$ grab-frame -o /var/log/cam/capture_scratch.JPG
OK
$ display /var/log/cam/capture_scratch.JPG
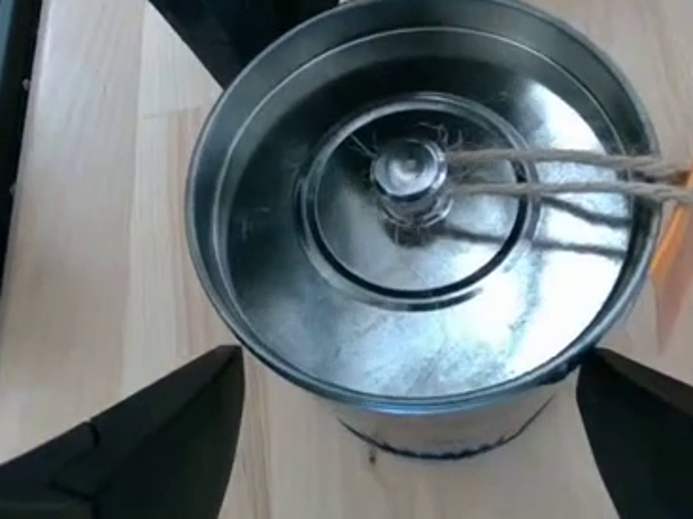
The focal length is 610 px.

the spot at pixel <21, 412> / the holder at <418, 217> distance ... 15.7 centimetres.
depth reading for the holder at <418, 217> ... 10.0 centimetres.
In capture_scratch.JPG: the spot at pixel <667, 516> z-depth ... 7.9 centimetres.
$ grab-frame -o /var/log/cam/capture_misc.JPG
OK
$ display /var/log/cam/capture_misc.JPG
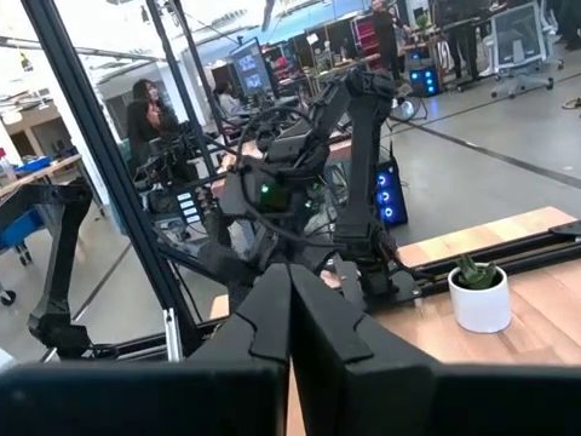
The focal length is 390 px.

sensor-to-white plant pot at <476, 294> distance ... 56.4 centimetres.
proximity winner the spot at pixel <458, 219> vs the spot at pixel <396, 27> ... The spot at pixel <458, 219>.
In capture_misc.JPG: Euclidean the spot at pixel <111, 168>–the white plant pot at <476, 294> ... 57.0 centimetres.
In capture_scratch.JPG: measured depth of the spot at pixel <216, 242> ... 10.4 centimetres.
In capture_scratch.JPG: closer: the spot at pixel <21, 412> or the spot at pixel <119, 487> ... The spot at pixel <119, 487>.
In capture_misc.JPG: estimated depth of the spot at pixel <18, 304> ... 330.1 centimetres.
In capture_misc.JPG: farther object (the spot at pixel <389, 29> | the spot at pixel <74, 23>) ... The spot at pixel <389, 29>.
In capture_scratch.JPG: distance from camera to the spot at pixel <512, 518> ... 15.5 centimetres.
